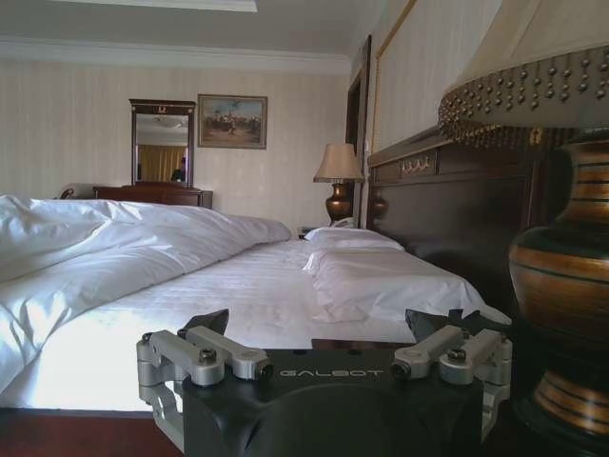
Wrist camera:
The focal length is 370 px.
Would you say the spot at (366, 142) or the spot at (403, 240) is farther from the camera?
The spot at (366, 142).
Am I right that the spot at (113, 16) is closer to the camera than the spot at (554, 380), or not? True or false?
False.
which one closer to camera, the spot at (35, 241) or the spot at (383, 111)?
The spot at (35, 241).
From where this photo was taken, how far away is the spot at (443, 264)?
Around 1.35 meters.
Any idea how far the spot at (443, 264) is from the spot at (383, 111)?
Around 1.54 meters.
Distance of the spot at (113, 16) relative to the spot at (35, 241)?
Around 3.44 meters.
